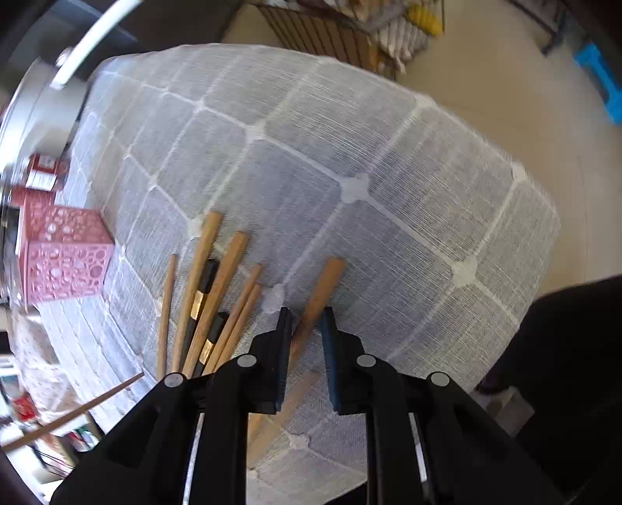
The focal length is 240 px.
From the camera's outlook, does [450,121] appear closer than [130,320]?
Yes

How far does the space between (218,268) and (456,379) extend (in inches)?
6.22

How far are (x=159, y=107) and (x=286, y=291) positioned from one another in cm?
21.2

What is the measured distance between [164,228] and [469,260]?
201 millimetres

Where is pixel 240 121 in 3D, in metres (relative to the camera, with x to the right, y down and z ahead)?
(-0.044, -0.091, 0.138)

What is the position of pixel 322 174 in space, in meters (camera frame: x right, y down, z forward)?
(0.008, -0.044, 0.123)

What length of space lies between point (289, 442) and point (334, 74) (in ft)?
0.818

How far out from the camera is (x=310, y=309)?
124mm

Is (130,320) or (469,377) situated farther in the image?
(130,320)

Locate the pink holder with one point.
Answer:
(62, 256)

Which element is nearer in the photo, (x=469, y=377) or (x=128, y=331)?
(x=469, y=377)

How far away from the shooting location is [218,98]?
0.144 metres

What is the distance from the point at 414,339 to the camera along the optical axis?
11.2 cm

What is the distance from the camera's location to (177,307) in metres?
0.154

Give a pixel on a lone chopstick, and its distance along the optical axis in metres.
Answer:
(326, 280), 0.121 metres

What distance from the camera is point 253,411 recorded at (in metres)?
0.063

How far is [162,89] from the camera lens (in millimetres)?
165

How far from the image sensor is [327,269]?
0.399ft

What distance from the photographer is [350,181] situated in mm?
119

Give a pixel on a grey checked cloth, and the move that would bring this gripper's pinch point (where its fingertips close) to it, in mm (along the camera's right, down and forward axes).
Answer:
(350,136), offset (23, -103, -10)
